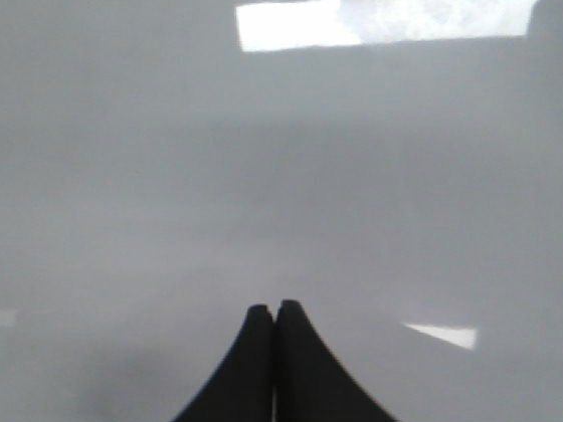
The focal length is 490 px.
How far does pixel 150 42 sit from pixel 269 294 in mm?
97

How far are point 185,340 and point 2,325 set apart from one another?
0.213 ft

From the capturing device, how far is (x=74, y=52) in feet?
0.573

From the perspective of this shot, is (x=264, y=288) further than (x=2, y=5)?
No

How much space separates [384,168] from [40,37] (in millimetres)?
130

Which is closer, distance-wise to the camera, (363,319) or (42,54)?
(363,319)

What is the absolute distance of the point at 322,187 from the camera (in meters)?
0.160

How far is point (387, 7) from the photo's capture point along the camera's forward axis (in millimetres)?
163

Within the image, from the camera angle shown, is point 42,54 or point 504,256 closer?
point 504,256

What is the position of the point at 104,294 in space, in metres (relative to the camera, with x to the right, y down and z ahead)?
(-0.060, 0.028, 0.166)

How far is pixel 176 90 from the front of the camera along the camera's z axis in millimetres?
169

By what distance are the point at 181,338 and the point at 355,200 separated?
72mm

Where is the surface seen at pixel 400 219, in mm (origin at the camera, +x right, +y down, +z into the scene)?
(38, 3, 156)

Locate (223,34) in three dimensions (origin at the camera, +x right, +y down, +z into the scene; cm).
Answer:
(-2.0, -6.1, 16.9)

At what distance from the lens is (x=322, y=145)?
0.531 ft

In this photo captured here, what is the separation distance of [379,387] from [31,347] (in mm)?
116

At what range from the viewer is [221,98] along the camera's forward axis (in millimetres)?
167

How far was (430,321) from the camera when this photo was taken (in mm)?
151

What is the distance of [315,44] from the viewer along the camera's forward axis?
165 millimetres

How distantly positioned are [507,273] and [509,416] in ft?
0.134

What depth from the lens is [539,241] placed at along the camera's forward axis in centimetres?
14.9
